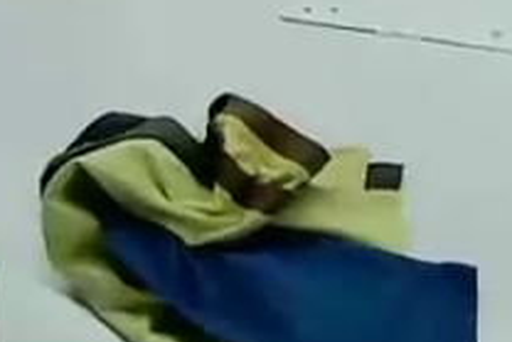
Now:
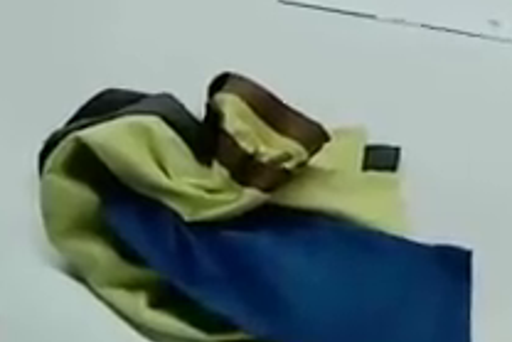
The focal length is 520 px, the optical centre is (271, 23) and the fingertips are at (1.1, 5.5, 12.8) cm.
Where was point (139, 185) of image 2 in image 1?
[140, 210]
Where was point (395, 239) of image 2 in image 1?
[399, 258]
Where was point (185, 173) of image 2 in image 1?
[186, 196]
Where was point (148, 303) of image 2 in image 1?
[151, 327]
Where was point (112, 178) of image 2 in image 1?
[112, 203]
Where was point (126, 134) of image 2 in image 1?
[127, 158]
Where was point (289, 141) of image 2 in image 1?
[289, 162]
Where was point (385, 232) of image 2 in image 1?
[388, 251]
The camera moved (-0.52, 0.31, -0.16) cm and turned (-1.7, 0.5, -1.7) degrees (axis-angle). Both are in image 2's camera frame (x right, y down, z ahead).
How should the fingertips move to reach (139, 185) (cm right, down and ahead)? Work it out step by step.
Match in image 1: (140, 210)
Lens distortion: too large to triangulate
Estimated depth ≈ 28.4 cm
Right of the camera ≈ -7.7 cm
Down from the camera ≈ 9.4 cm
Offset = (right, down, depth) - fingertips = (-7.7, 9.4, 28.4) - (1.1, 5.5, 12.8) = (-8.8, 3.9, 15.6) cm
Would the fingertips close on that exact spot? no
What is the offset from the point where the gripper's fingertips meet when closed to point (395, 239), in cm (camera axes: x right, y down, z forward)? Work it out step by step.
Match in image 1: (399, 258)
Lens distortion: too large to triangulate
Estimated depth ≈ 27.9 cm
Right of the camera ≈ 7.2 cm
Down from the camera ≈ 12.6 cm
Offset = (right, down, depth) - fingertips = (7.2, 12.6, 27.9) - (1.1, 5.5, 12.8) = (6.1, 7.1, 15.1) cm
Would the fingertips close on that exact spot? no
